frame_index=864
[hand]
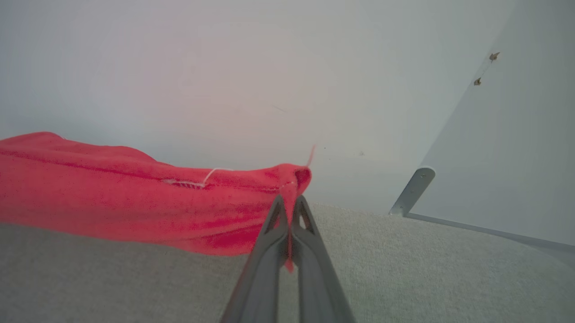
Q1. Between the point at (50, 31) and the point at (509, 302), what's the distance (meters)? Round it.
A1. 0.69 m

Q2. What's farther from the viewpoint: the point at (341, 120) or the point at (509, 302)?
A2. The point at (341, 120)

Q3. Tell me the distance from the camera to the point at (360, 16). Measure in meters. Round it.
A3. 0.26 m

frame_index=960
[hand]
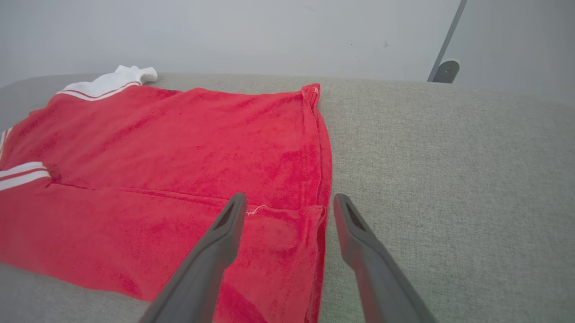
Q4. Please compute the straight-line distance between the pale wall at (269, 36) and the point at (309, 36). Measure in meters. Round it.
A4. 0.08 m

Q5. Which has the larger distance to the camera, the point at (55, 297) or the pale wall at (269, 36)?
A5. The pale wall at (269, 36)

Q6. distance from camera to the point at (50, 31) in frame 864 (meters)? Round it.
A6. 0.33 m

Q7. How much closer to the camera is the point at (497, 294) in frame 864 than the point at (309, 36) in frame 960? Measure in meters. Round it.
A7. 0.24 m

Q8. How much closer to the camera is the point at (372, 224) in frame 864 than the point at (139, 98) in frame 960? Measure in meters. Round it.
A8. 0.05 m

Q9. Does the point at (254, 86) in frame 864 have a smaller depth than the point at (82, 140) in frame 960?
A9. No

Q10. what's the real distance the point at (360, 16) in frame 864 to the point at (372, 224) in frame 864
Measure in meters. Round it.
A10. 0.24 m

